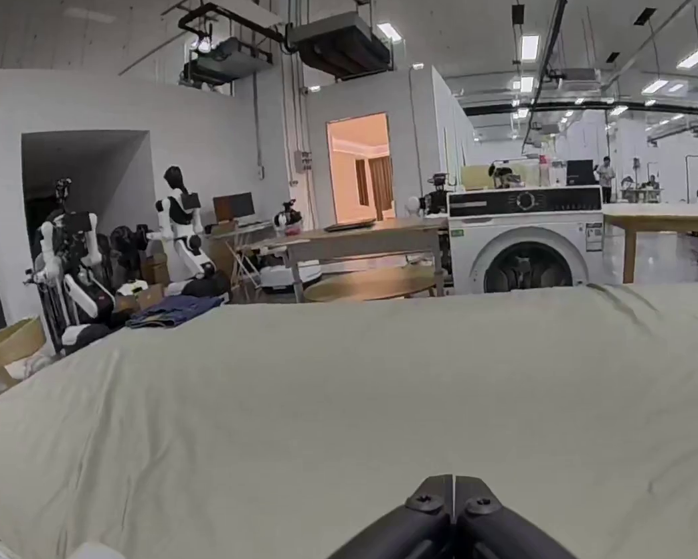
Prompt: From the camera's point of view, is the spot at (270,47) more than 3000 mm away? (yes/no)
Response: yes

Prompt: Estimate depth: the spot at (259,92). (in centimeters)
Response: 615 cm

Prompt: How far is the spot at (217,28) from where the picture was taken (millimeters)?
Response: 4967 mm

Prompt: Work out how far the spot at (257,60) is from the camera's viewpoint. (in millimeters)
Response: 5546 mm

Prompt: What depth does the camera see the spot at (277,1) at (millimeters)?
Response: 5341 mm

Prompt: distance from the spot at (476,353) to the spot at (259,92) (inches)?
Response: 265 in

